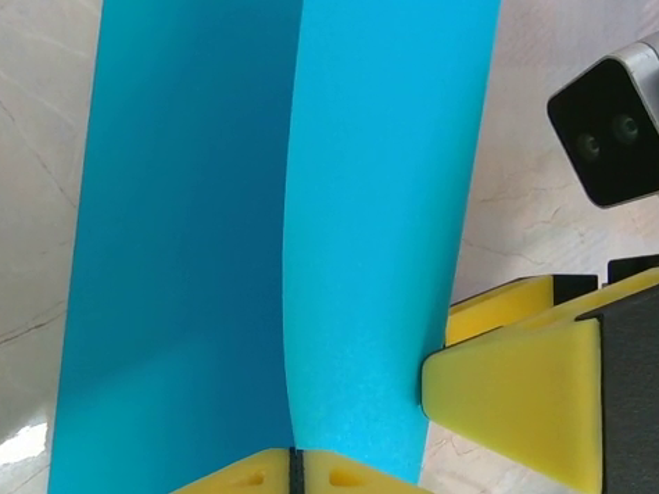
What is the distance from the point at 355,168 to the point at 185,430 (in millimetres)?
60

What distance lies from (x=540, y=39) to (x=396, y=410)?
0.574 ft

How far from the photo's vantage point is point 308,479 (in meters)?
0.075

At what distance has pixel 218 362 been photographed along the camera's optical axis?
0.323 feet

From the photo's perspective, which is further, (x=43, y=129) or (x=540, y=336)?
(x=540, y=336)

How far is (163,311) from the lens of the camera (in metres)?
0.097

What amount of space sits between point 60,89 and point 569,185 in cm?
25.8

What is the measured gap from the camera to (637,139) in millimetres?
161

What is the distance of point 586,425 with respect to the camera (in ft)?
0.351

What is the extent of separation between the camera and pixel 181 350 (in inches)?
3.85

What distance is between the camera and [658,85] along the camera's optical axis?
152 mm

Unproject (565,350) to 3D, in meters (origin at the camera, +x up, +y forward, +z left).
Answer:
(-0.021, 0.110, -0.046)

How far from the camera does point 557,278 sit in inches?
7.20

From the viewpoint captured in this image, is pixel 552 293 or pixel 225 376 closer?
pixel 225 376

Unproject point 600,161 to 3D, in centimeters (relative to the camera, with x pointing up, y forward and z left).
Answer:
(2.6, 17.7, -8.4)

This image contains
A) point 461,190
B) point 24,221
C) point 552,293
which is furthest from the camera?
point 552,293

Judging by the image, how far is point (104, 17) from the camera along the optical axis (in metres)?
0.093

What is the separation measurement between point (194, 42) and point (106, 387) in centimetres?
6.4

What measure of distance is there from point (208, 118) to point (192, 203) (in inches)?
0.59

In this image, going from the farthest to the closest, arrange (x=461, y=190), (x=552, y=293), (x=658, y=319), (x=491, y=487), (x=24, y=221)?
(x=491, y=487)
(x=552, y=293)
(x=461, y=190)
(x=658, y=319)
(x=24, y=221)

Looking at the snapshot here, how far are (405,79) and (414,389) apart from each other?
71 mm

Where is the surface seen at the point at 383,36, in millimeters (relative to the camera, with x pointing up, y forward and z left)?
(41, 108, -10)

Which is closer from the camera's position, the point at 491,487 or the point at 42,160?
the point at 42,160
